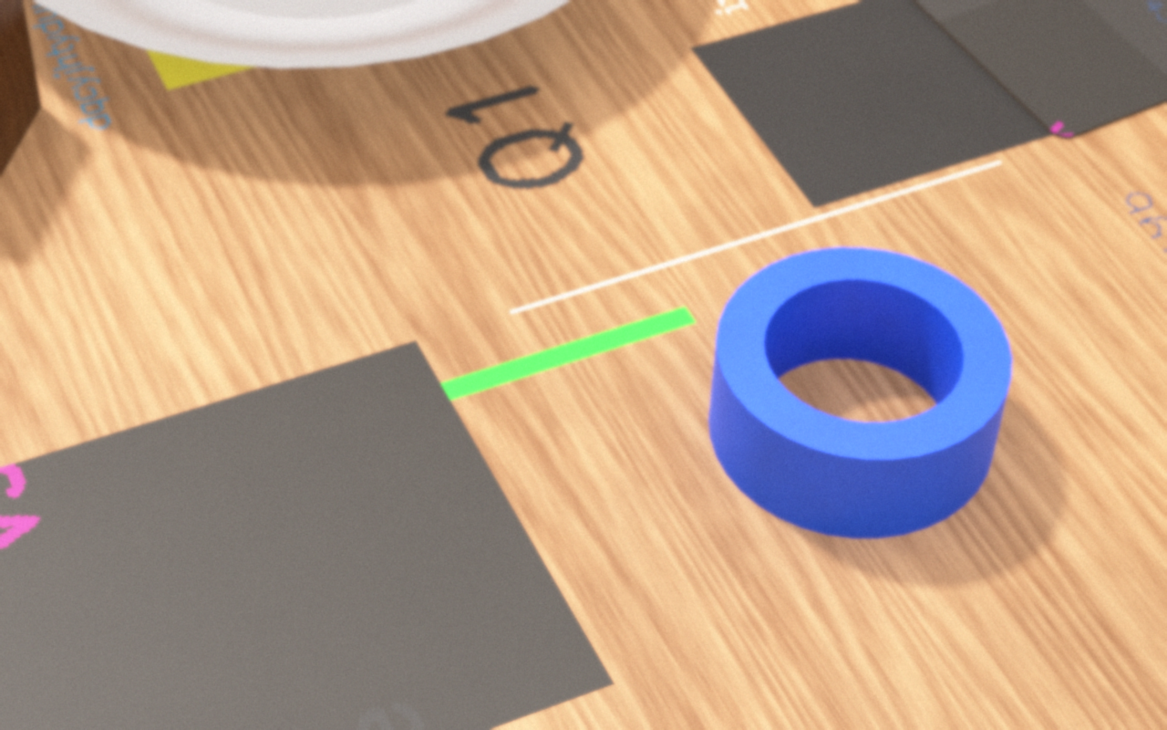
- Camera-to-surface at x=95, y=680 range? Round it. Spell it out.
- Thirty-six centimetres
- Camera-to-surface at x=115, y=502 range? Round it. Spell it out.
- Thirty-eight centimetres
- Camera-to-surface at x=417, y=596 range? Round it. Spell it out.
- Thirty-seven centimetres
- Camera-to-surface at x=1017, y=23 range? Round it. Spell it out.
- Forty-seven centimetres
